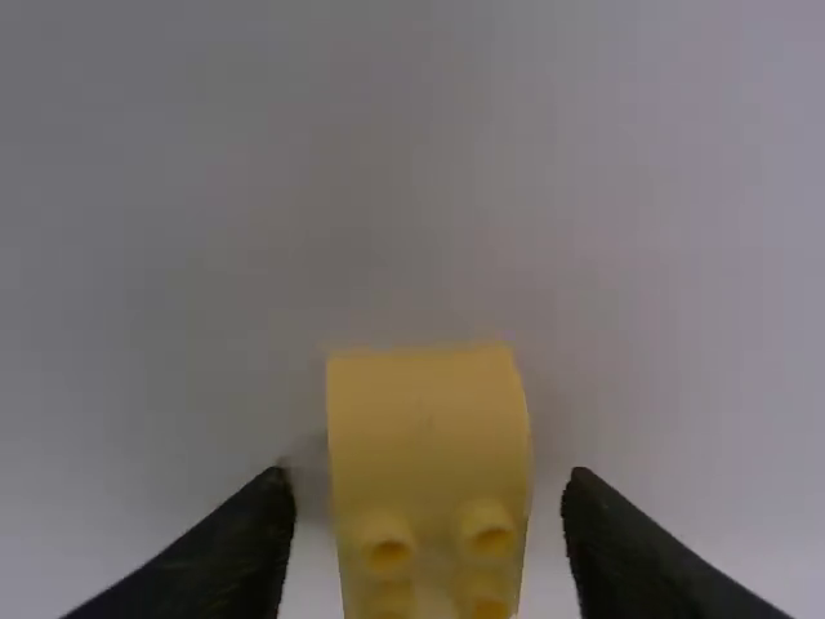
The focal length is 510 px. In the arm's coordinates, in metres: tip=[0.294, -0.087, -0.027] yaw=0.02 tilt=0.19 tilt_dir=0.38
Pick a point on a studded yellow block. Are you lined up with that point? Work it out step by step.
Studded yellow block: at (428, 445)
Spot straight below the gripper: (426, 497)
Gap right in the image ≈ -0.002 m
Gap up in the image ≈ 0.022 m
Image right, in the arm's axes = (cos(yaw), sin(yaw)) = (cos(0.02), sin(0.02)) = (1.000, 0.020)
Image up, in the arm's axes = (-sin(yaw), cos(yaw)) = (-0.020, 1.000)
Move = gap right · image right + gap up · image up = -0.002 · (1.000, 0.020) + 0.022 · (-0.020, 1.000) = (-0.002, 0.022) m
New position = tip + move = (0.294, -0.087) + (-0.002, 0.022) = (0.292, -0.065) m
Length of the move = √((-0.002)² + 0.022²) = 0.022 m
Lined up (within 0.02 m)? 0.022 ≥ 0.02, so no
